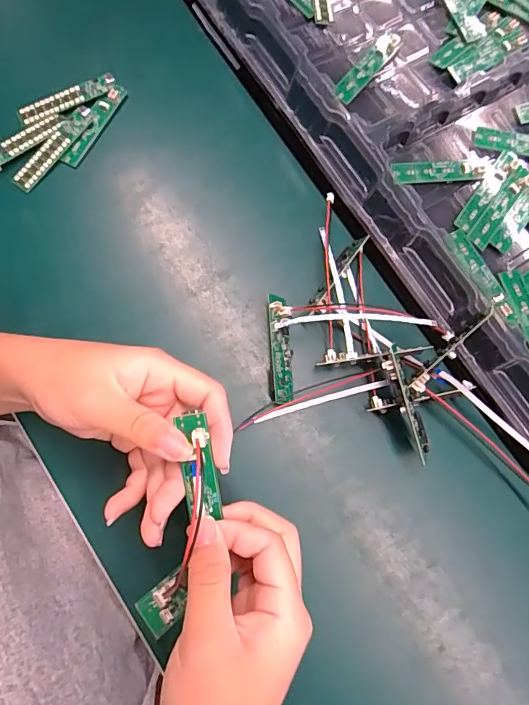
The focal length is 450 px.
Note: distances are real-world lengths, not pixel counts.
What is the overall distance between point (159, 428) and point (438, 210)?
0.27 m

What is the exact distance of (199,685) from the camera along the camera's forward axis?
0.602ft

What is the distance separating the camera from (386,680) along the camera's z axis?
0.983 feet

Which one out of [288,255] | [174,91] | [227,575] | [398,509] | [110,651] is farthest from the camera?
[174,91]

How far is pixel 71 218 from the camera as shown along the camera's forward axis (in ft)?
1.17

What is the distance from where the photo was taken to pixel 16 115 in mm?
371

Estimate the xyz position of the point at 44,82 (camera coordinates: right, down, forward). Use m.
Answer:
(-0.195, -0.240, 0.396)

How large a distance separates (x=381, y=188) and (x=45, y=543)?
12.95 inches

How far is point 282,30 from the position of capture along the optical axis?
33.9cm

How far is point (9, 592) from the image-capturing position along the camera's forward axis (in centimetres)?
21.8

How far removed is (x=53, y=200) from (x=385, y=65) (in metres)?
0.30

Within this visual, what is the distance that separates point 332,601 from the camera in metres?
0.31

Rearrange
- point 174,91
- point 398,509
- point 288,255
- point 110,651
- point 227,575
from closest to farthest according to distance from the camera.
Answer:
point 227,575 < point 110,651 < point 398,509 < point 288,255 < point 174,91

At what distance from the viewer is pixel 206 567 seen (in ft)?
0.67

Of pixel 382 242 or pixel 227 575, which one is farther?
pixel 382 242

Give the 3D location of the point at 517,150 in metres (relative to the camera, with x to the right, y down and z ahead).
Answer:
(0.206, -0.164, 0.364)

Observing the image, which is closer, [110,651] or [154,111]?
[110,651]

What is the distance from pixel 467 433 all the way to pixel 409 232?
0.514 feet

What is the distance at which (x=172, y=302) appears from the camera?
34.9cm

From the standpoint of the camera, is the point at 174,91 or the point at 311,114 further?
the point at 174,91

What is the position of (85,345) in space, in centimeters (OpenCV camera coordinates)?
(-9.8, -0.4, 24.5)

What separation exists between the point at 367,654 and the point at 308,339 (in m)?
0.23

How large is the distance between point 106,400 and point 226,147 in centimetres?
25.7
